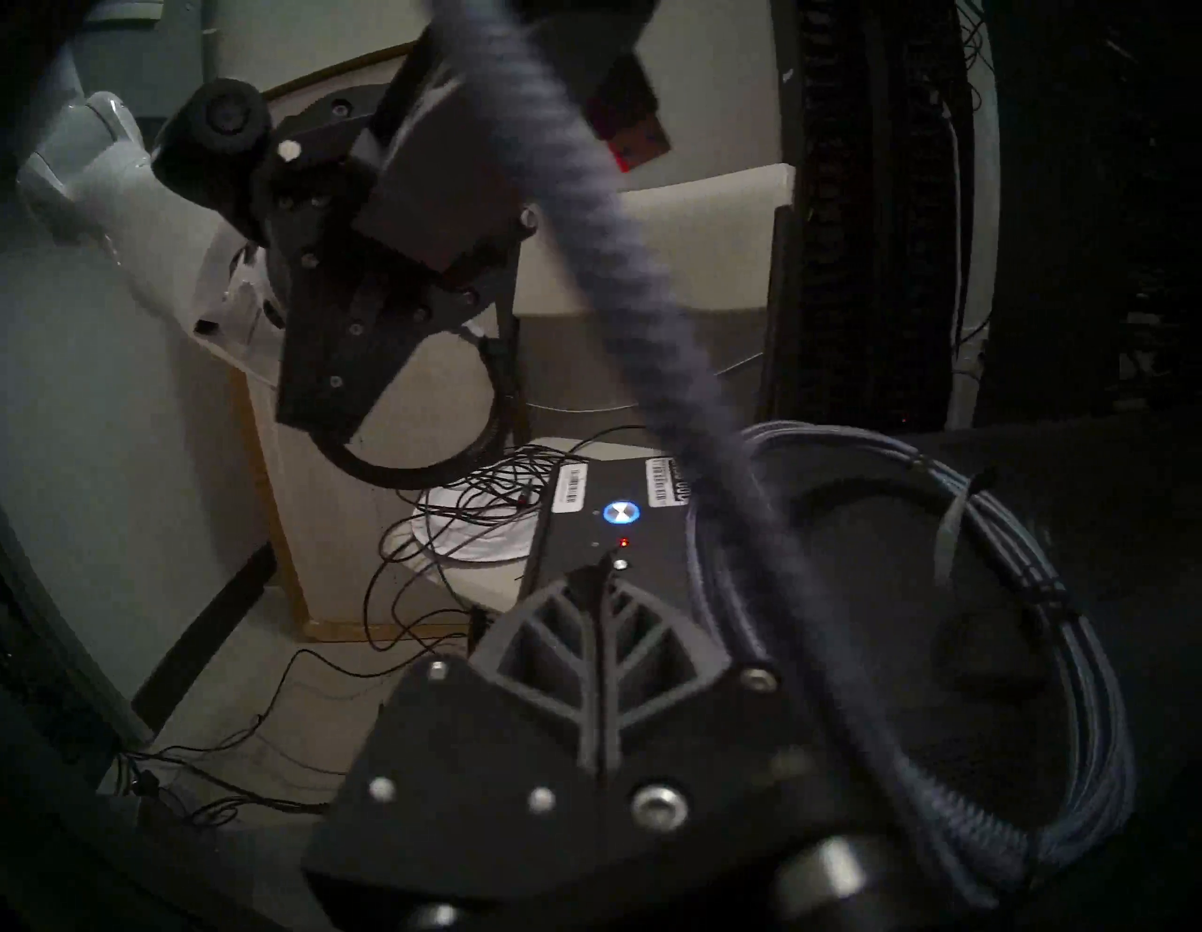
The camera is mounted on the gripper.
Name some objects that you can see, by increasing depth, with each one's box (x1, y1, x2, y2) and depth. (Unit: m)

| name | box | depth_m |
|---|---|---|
| black electronic box | [521, 457, 691, 614] | 0.228 |
| tangled black wire | [361, 424, 643, 652] | 0.669 |

